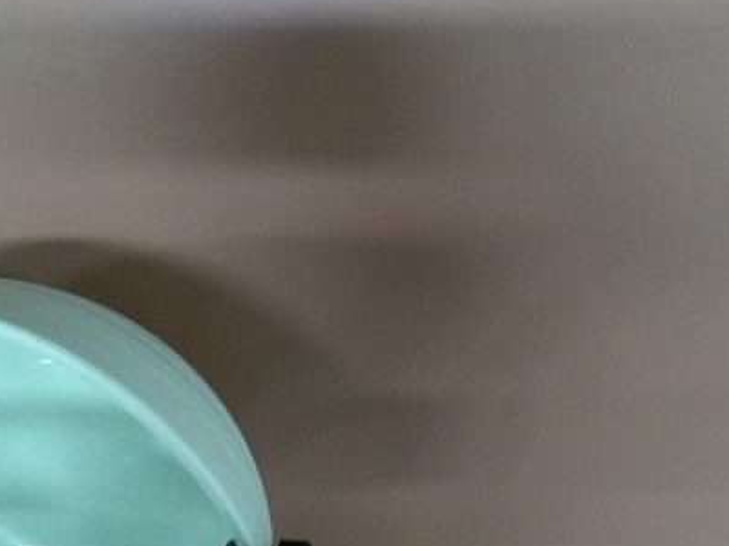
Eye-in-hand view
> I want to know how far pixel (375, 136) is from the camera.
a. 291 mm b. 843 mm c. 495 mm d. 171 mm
d
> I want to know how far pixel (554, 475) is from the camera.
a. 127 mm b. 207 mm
b
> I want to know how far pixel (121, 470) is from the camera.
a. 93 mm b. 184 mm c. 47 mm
b
